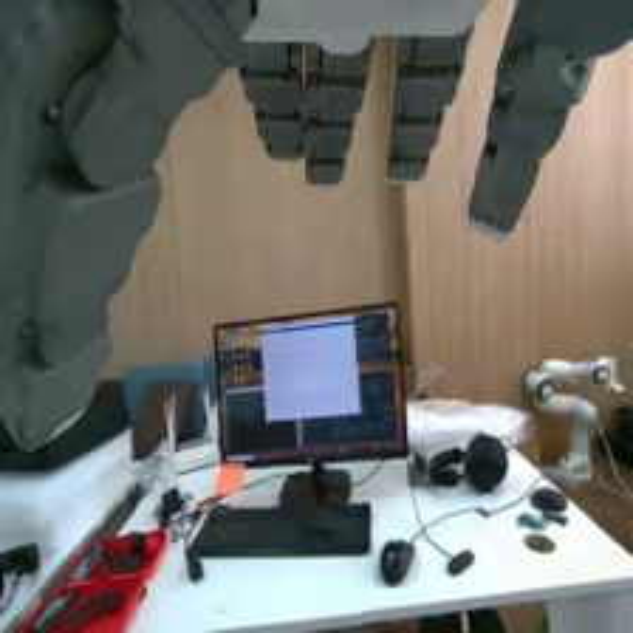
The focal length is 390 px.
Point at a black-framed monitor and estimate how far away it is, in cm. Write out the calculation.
Position in the image: (312, 382)
Edge pixels: (218, 391), (401, 380)
Apparent size = √((401 - 218)² + (391 - 380)²) = 183 px
Actual size ≈ 52.5 cm
Distance from the camera = focal length · actual size / apparent size = 390 · 52.5 / 183 = 111.9 cm
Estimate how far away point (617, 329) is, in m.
2.617
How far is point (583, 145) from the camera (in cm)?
255.3
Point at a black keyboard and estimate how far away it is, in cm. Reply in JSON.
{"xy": [284, 529], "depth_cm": 94.9}
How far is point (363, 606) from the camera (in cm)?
73.4
